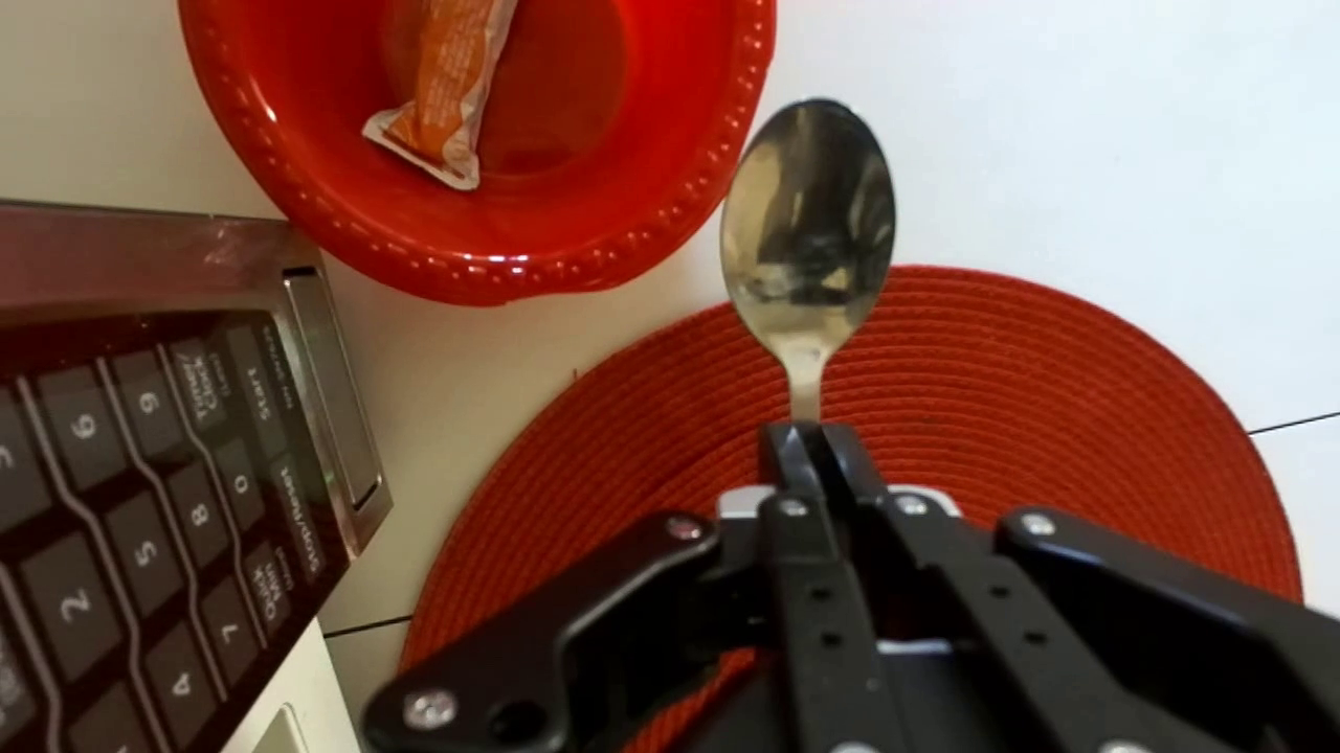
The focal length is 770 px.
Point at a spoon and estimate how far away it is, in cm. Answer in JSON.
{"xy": [808, 219], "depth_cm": 16.5}
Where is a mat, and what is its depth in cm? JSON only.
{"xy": [1048, 418], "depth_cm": 28.6}
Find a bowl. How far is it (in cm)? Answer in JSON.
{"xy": [649, 135], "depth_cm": 23.5}
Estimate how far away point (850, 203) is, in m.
0.164
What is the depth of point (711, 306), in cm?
26.3
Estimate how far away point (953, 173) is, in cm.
26.7
